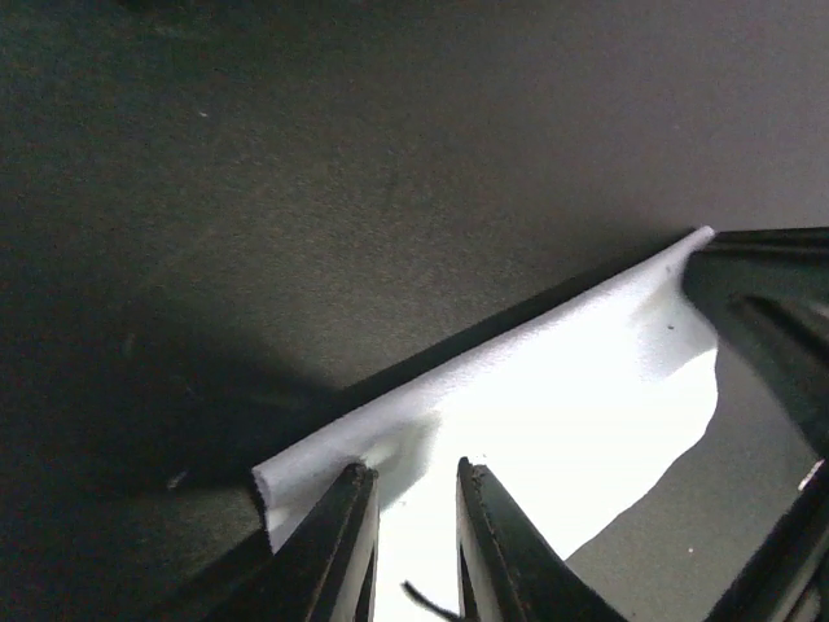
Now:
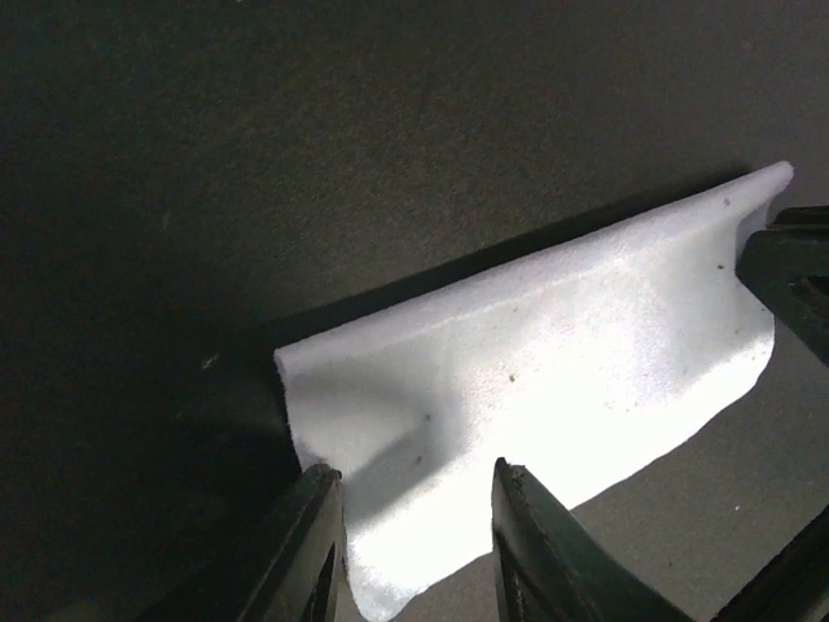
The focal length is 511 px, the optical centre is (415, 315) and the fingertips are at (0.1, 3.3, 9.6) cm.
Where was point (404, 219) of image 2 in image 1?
[373, 315]
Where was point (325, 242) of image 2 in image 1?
[295, 346]
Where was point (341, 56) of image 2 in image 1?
[306, 163]
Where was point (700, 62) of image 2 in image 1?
[637, 145]
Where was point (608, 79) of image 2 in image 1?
[557, 166]
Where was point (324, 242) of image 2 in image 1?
[294, 347]
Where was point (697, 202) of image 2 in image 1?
[643, 272]
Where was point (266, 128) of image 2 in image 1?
[230, 239]
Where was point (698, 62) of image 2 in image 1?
[636, 145]
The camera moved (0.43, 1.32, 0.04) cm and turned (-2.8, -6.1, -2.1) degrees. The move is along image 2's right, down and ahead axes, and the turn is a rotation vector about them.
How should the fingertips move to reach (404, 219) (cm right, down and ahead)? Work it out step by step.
Match in image 1: (373, 315)
Lens distortion: small
Corrected for the turn = (373, 315) rotated by (2.8, 6.1, 2.1) degrees = (428, 289)
Parallax in y = 289 − 219 = 70 px
Pixels from centre = 289 − 315 = -26 px
Depth = (focal length × move down − pixels from centre × move ahead) ÷ parallax = (511 × 1.32 − (-26) × 0.04) ÷ 70 = (674.52 − (-1.04)) ÷ 70 = 675.56 ÷ 70 = 9.7 cm
Right of the camera = (x − centre x) × depth ÷ focal length = (404 − 415) × 9.7 ÷ 511 = -0.2 cm
Down from the camera = (y − centre y) × depth ÷ focal length = (219 − 315) × 9.7 ÷ 511 = -1.8 cm
From the fingertips = (right, down, depth) − fingertips = (-0.2, -1.8, 9.7) − (0.1, 3.3, 9.6) = (-0.3, -5.1, 0.1) cm
Between the fingers? no
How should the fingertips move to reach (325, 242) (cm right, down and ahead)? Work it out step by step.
Match in image 1: (295, 346)
Lens distortion: small
Corrected for the turn = (295, 346) rotated by (2.8, 6.1, 2.1) degrees = (351, 317)
Parallax in y = 317 − 242 = 75 px
Pixels from centre = 317 − 315 = 2 px
Depth = (focal length × move down − pixels from centre × move ahead) ÷ parallax = (511 × 1.32 − 2 × 0.04) ÷ 75 = (674.52 − 0.08) ÷ 75 = 674.44 ÷ 75 = 9.0 cm
Right of the camera = (x − centre x) × depth ÷ focal length = (325 − 415) × 9.0 ÷ 511 = -1.6 cm
Down from the camera = (y − centre y) × depth ÷ focal length = (242 − 315) × 9.0 ÷ 511 = -1.3 cm
From the fingertips = (right, down, depth) − fingertips = (-1.6, -1.3, 9.0) − (0.1, 3.3, 9.6) = (-1.7, -4.6, -0.6) cm
Between the fingers? no
